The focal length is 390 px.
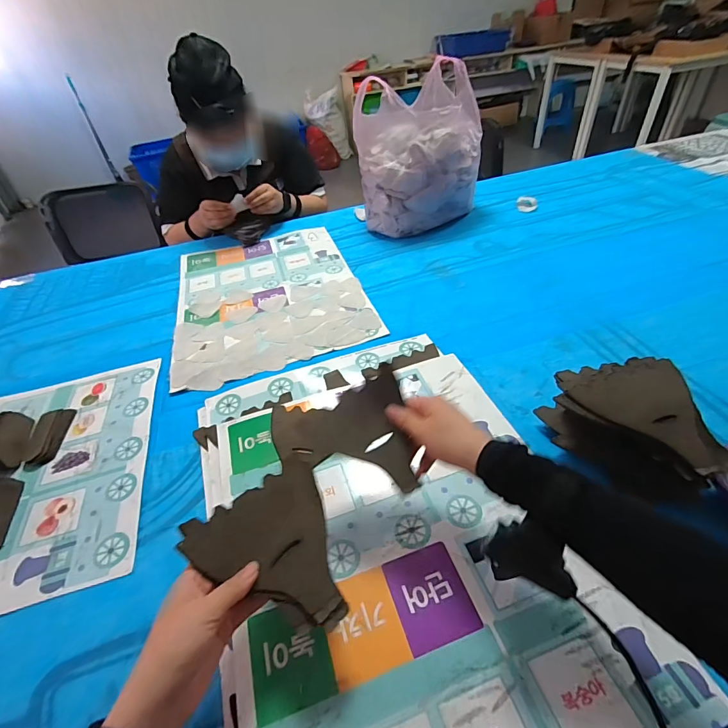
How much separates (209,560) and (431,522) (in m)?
0.24

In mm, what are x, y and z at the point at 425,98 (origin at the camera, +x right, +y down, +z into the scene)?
(149, -648, 948)

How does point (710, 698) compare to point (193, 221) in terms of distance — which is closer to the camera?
point (710, 698)

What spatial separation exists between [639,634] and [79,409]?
2.559 feet

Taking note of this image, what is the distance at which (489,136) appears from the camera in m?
1.66

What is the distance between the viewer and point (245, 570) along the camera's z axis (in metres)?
0.34

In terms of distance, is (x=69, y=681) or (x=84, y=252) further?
(x=84, y=252)

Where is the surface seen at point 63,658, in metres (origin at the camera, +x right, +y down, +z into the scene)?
(-0.295, 0.289, 0.382)

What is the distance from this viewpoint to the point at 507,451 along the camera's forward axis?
33.9 centimetres

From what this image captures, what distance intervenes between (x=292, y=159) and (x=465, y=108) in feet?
1.63

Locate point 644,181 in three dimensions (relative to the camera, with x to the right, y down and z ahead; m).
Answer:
(0.771, -0.503, 1.069)

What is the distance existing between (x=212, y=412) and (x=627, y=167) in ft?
4.37

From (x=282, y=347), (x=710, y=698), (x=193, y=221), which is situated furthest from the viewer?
(x=193, y=221)

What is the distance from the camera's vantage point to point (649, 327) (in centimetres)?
64.7

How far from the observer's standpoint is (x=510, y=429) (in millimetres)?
518

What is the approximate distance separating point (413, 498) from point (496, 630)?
150 millimetres

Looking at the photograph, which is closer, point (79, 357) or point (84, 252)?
point (79, 357)

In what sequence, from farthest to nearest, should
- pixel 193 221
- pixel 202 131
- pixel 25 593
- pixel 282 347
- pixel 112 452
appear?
pixel 193 221
pixel 202 131
pixel 282 347
pixel 112 452
pixel 25 593

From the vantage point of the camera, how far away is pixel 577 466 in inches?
18.57

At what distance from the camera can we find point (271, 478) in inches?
15.47

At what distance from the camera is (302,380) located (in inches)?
24.62

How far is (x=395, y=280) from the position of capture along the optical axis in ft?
2.71

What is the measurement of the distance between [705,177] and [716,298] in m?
0.64
